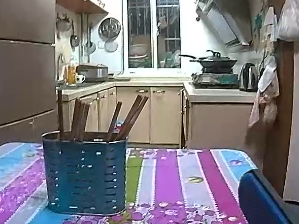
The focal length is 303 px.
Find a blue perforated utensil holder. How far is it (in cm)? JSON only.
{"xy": [85, 177], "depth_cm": 50.9}
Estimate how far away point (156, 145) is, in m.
3.459
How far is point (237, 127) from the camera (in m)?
1.819
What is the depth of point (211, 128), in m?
1.854
